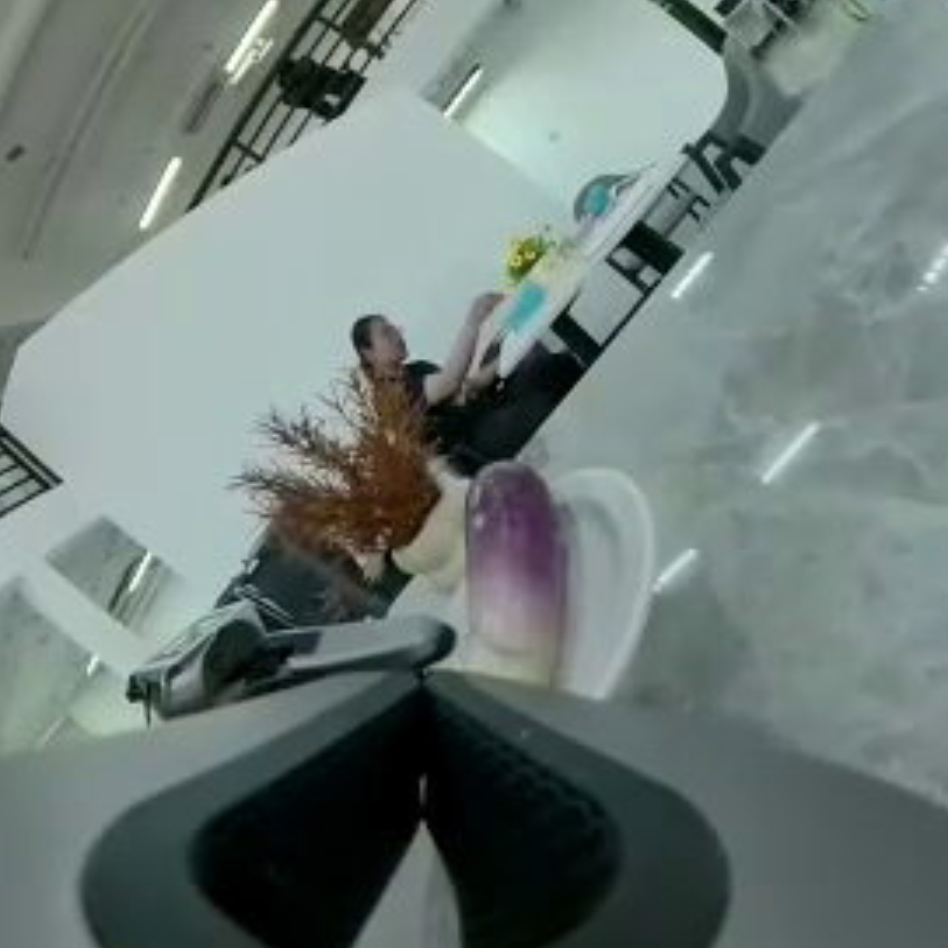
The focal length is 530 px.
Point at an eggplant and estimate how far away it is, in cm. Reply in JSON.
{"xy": [519, 550], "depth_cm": 21.7}
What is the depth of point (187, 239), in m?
3.201
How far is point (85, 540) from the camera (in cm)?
396.9
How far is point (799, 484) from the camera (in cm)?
22.5
